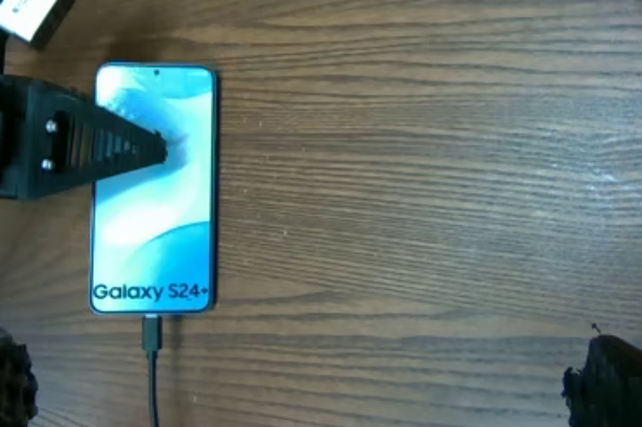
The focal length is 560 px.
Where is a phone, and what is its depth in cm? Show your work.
Pixel: (151, 277)
Edge pixels: (151, 313), (157, 65)
Size in pixels = √((157 - 151)² + (313 - 65)²) = 248 px
Actual size ≈ 15.8 cm
Depth = focal length × actual size / size in pixels = 560 × 15.8 / 248 = 35.7 cm
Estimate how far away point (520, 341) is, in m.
0.272
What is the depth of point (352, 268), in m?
0.316
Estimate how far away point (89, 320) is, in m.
0.410
